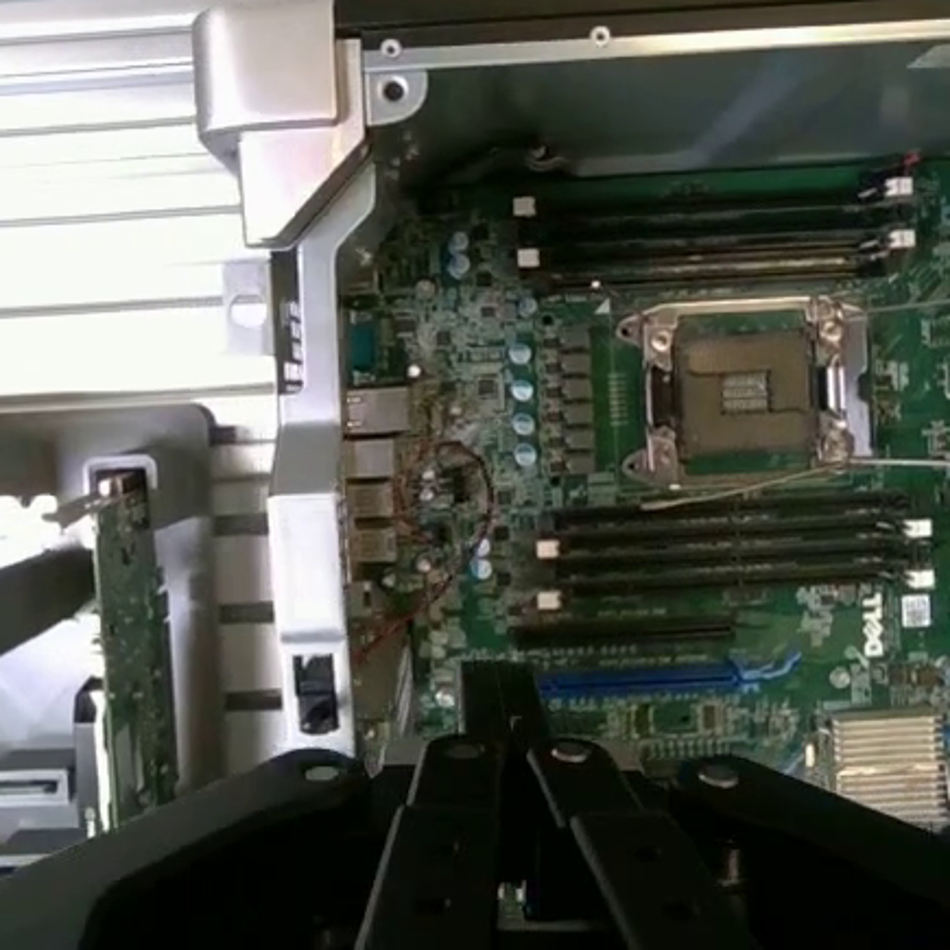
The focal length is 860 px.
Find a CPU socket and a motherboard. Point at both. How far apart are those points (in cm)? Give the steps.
CPU socket: pixel (752, 381), depth ≈ 34.9 cm
Motherboard: pixel (689, 453), depth ≈ 35.0 cm
Difference across the image ≈ 3.9 cm
Depth difference = 35.0 - 34.9 = 0.1 cm
Straight-line distance = √(difference across the image² + depth difference²) = √(3.9² + 0.1²) = 3.9 cm
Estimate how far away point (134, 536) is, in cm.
32.6
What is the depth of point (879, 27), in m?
0.202
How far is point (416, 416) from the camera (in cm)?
35.6
